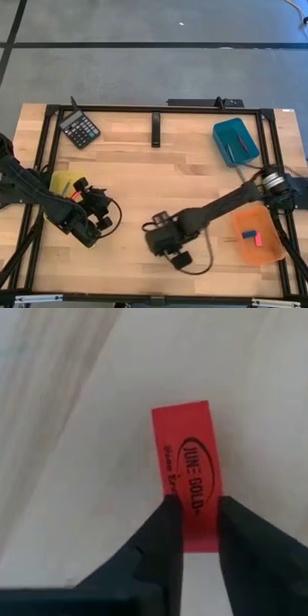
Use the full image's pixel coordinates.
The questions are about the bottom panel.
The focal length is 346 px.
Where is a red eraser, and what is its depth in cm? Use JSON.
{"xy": [187, 466], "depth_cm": 9.8}
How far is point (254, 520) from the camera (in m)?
0.085
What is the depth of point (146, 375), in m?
0.115
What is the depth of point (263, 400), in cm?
11.4
